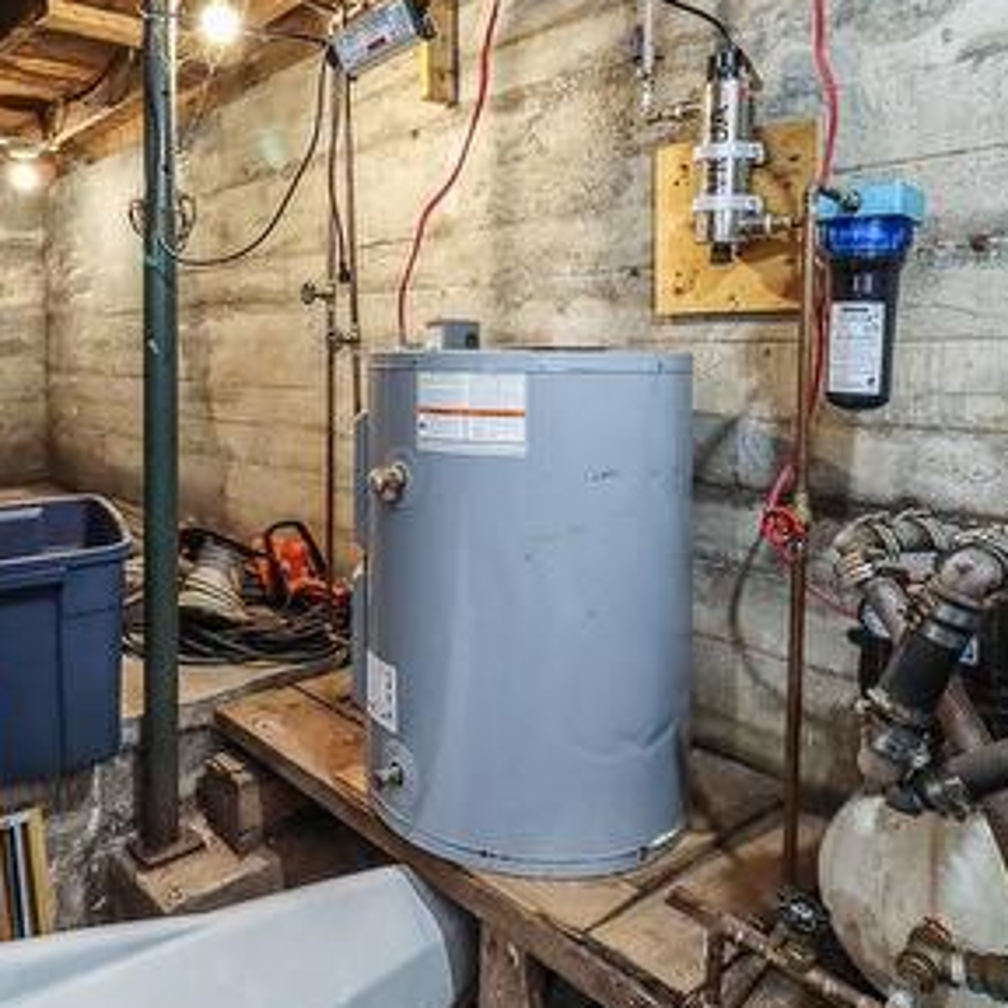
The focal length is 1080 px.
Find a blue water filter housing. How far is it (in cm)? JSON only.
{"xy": [866, 285], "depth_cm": 137.0}
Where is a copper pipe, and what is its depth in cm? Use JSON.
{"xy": [803, 565], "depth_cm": 138.9}
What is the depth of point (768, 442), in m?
1.706
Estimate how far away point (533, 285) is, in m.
2.081
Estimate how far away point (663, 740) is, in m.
1.471
